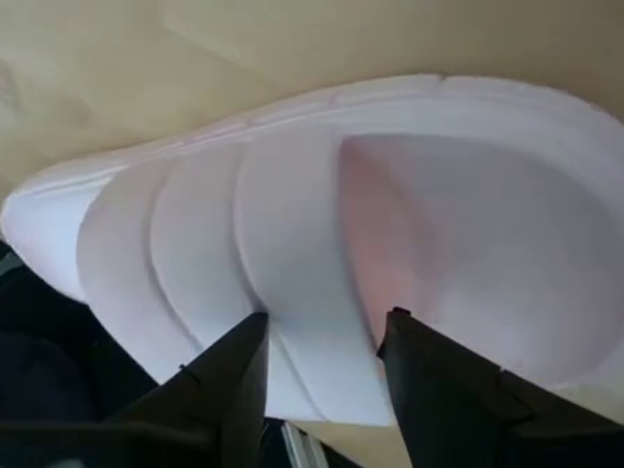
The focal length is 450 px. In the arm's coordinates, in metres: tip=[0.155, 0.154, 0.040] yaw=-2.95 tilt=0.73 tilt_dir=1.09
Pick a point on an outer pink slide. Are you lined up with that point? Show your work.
Outer pink slide: at (447, 197)
Spot straight below the gripper: (330, 319)
Gap right in the picture ≈ 0.014 m
Gap up in the picture ≈ 0.023 m
Picture right, in the arm's axes = (cos(yaw), sin(yaw)) = (cos(-2.95), sin(-2.95)) = (-0.982, -0.190)
Picture up, in the arm's axes = (-sin(yaw), cos(yaw)) = (0.190, -0.982)
Move = gap right × picture right + gap up × picture up = 0.014 × (-0.982, -0.190) + 0.023 × (0.190, -0.982) = (-0.009, -0.025) m
Goal = tip + move = (0.155, 0.154) + (-0.009, -0.025) = (0.146, 0.129) m
Length of the move = √((-0.009)² + (-0.025)²) = 0.027 m
Lined up (within 0.02 m)? 0.027 ≥ 0.02, so no
